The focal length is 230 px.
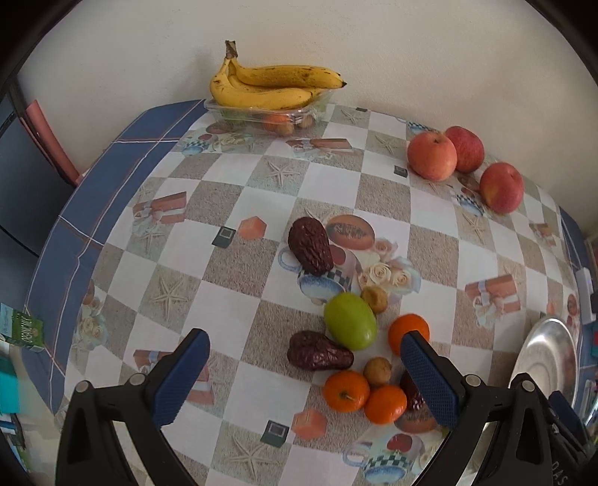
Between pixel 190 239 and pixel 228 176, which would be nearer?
pixel 190 239

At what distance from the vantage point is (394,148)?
11.94 inches

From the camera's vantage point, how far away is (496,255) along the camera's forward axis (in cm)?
21.8

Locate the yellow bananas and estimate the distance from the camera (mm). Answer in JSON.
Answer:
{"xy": [268, 88], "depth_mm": 278}

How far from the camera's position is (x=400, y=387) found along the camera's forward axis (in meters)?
0.16

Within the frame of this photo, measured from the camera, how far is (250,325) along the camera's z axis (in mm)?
201

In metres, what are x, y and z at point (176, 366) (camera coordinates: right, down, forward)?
(-0.050, 0.041, 0.074)

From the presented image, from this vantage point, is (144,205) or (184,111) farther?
(184,111)

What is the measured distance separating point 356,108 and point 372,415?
0.45m

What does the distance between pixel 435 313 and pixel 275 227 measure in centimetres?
19.1

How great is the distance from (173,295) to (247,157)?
0.20 m

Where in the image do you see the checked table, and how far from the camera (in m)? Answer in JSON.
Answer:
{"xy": [261, 180], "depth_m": 0.267}

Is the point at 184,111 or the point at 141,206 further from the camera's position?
the point at 184,111

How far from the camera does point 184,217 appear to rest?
9.73 inches

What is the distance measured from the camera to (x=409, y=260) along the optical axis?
22.4cm

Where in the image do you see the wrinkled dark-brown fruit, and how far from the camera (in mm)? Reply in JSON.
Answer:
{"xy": [319, 351], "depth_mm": 166}

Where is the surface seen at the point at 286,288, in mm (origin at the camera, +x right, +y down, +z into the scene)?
(-16, 24, 216)

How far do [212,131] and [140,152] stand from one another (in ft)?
0.52

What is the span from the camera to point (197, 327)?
19.9cm

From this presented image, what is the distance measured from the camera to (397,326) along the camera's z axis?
0.577 feet
